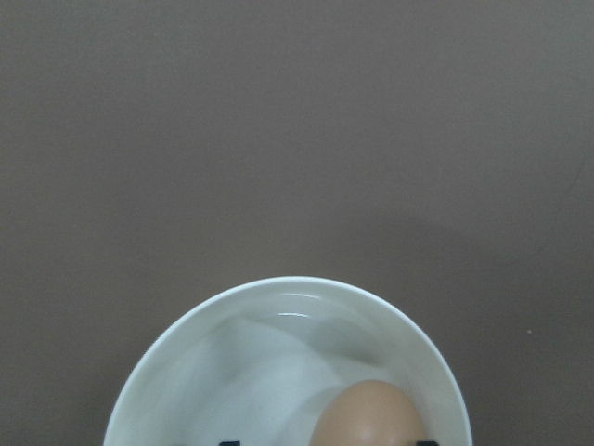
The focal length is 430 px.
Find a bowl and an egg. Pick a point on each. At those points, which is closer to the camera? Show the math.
Bowl: at (251, 366), depth ~ 17.9 cm
Egg: at (372, 413), depth ~ 15.2 cm
Comparison: 15.2 < 17.9
Closer to the camera: egg
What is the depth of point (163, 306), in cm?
18.3
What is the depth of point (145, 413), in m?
0.14
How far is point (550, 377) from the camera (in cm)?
19.8
